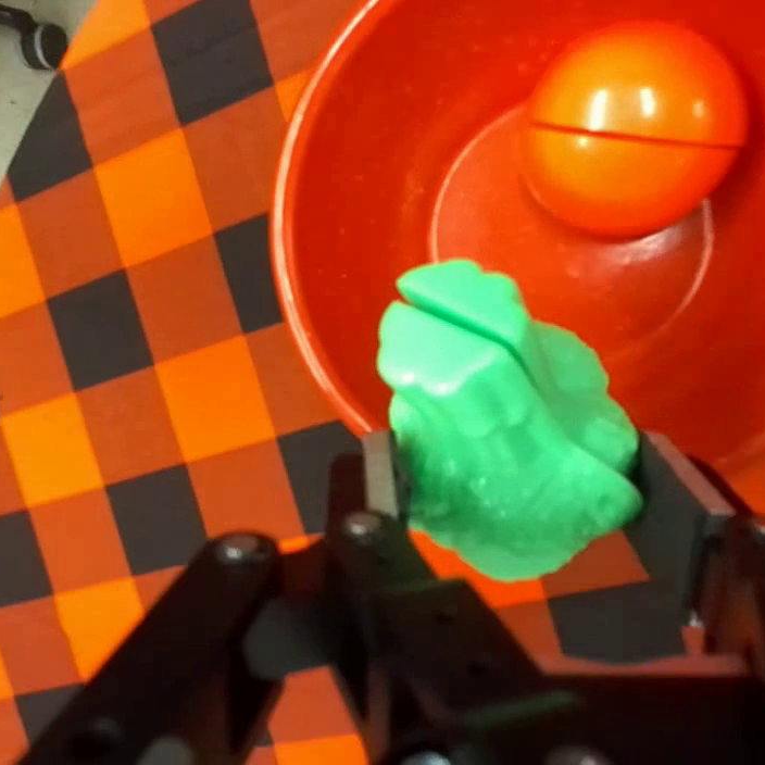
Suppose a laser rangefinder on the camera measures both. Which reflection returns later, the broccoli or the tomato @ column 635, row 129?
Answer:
the tomato
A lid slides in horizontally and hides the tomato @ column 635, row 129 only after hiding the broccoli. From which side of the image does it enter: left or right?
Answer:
left
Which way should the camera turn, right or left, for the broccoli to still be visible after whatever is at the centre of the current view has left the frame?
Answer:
right
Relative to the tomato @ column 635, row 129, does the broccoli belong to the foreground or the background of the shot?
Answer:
the foreground
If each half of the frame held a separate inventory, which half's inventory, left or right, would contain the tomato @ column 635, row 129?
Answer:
right
